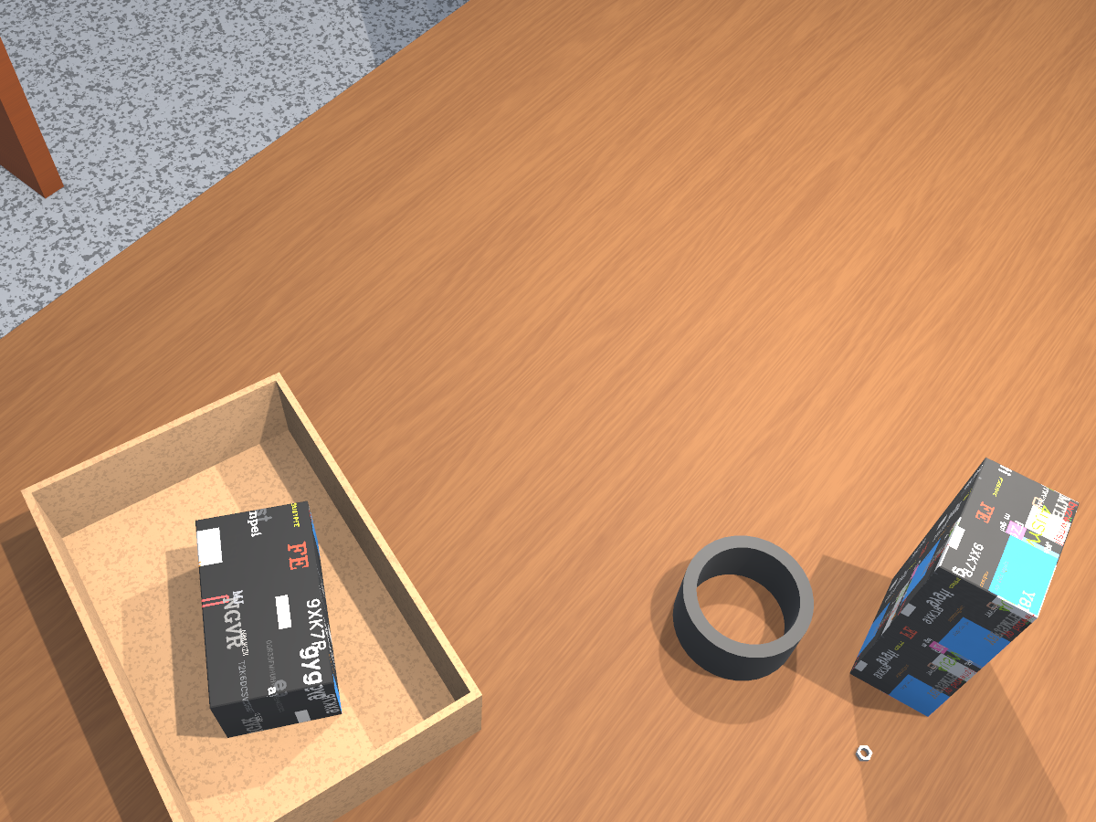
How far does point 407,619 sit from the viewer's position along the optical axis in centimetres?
82.1

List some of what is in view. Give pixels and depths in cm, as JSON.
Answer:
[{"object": "box", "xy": [966, 587], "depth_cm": 67.5}]

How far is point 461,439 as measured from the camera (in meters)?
0.923

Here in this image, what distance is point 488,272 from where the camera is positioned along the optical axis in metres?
1.022

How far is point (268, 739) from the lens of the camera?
2.550 feet

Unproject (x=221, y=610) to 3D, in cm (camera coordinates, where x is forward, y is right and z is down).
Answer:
(75.7, -22.2, 13.6)

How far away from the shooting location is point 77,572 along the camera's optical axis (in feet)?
2.718

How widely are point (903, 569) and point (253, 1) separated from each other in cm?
222.4

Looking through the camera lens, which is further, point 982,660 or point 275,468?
point 275,468

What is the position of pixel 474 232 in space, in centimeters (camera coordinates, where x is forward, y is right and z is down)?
(104.7, -6.9, -16.8)

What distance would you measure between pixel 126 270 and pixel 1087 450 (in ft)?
2.808

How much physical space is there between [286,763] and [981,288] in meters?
0.743

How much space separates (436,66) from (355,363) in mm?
388

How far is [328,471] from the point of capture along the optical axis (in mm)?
832

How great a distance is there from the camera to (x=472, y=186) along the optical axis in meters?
1.079

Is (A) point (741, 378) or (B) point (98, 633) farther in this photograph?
(A) point (741, 378)

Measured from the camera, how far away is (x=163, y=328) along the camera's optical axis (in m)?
0.966

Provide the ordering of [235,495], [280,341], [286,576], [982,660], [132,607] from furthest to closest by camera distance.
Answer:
1. [280,341]
2. [235,495]
3. [132,607]
4. [286,576]
5. [982,660]
